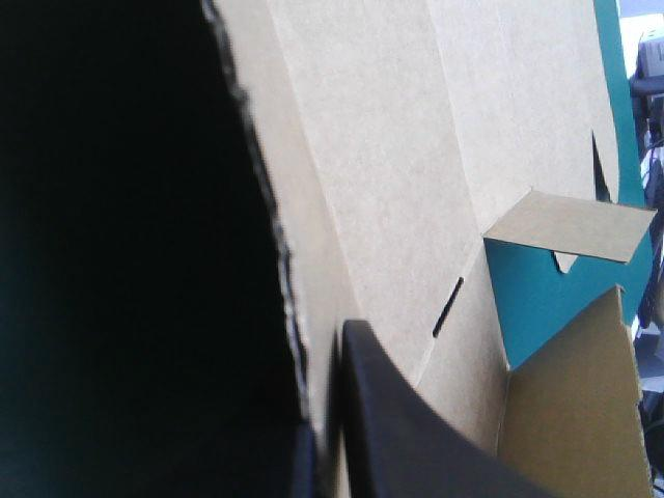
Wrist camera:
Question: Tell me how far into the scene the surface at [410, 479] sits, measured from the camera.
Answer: around 6.1cm

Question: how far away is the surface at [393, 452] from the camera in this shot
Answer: around 6.7cm

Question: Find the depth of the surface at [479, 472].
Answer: around 6.2cm

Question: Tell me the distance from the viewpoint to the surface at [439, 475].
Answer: around 6.1cm

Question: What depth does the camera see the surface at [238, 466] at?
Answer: around 6.5cm

